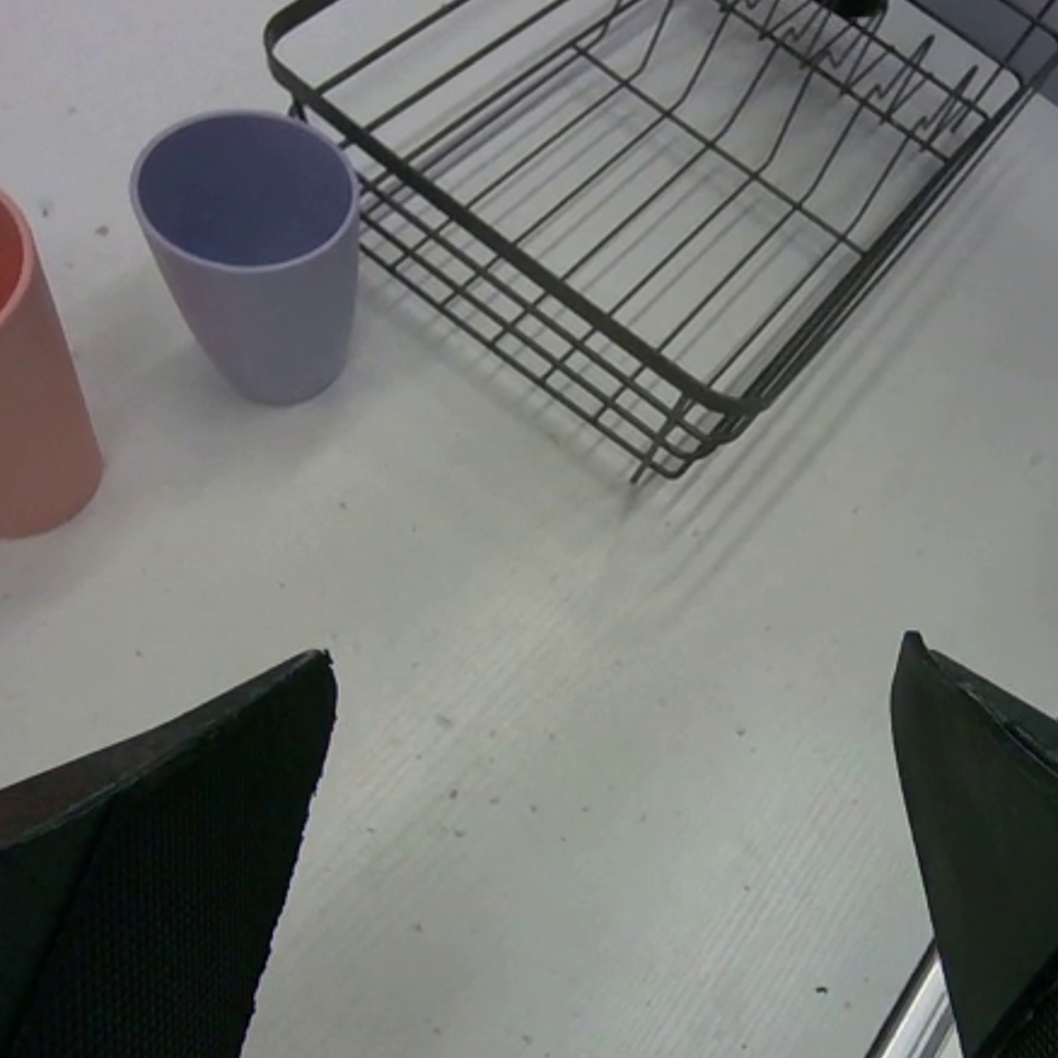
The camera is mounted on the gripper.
Q: Where would you grab the lavender cup, its left or right side, to pull it out toward the nearest side edge of the image?
A: Left
Q: To centre the lavender cup in a zoomed-in view, which direction should the image itself be dragged, left or right?
A: Right
